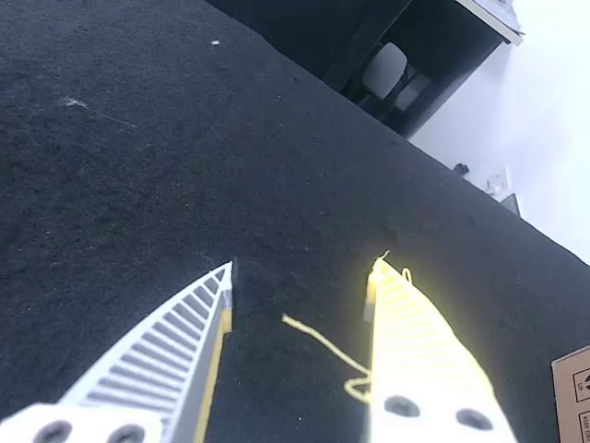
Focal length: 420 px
Looking at this photo, what's the depth of the surface at [343, 156] in centimeters? Round it. Answer in a sentence. From the lens, the surface at [343, 156] is about 35 cm away.
The surface at [343, 156] and the surface at [175, 385]: distance in centimeters? Round it. Answer in a sentence. The estimated distance from the surface at [175, 385] to the surface at [343, 156] is 29 cm.
Pick the farther one: the surface at [546, 68] or the surface at [175, 385]. Answer in a sentence. Of the surface at [546, 68] and the surface at [175, 385], the more distant from the viewpoint is the surface at [546, 68].
Give me the depth of the surface at [170, 111]. (Unit: centimeters) Round it. Answer in a sentence. The distance between the lens and the surface at [170, 111] is 28 cm.
Work out how far the surface at [546, 68] is from the surface at [221, 93]. (Unit: centimeters) Round it. Answer in a sentence. The segment joining the surface at [546, 68] and the surface at [221, 93] has a length of 141 cm.
Compared with the surface at [221, 93], is the surface at [86, 181] closer to the camera? yes
how far away is the surface at [320, 405] from the camera in this shot
(Unit: centimeters) Round it. Answer in a sentence. From the viewpoint of this photo, the surface at [320, 405] is 21 cm away.
